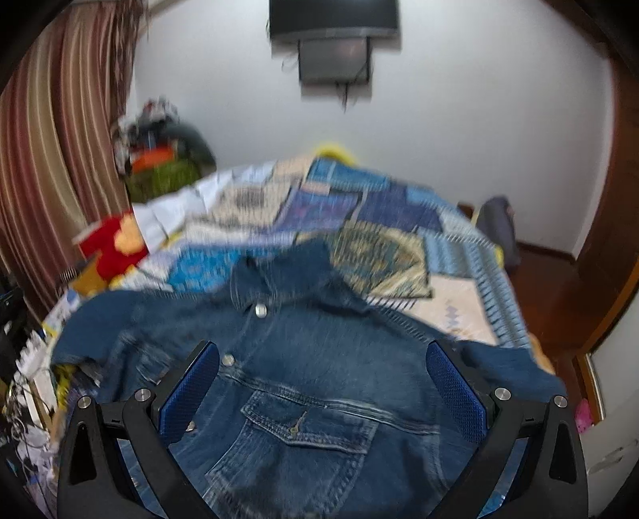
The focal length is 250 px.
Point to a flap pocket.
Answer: (306, 432)
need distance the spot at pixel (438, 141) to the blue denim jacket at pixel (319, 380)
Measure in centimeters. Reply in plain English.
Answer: Close to 149 cm.
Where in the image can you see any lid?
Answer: I don't see the lid anywhere in the frame.
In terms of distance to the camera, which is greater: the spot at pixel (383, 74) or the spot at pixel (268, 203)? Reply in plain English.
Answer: I think the spot at pixel (383, 74).
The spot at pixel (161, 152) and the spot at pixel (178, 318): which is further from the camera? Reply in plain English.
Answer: The spot at pixel (161, 152) is more distant.
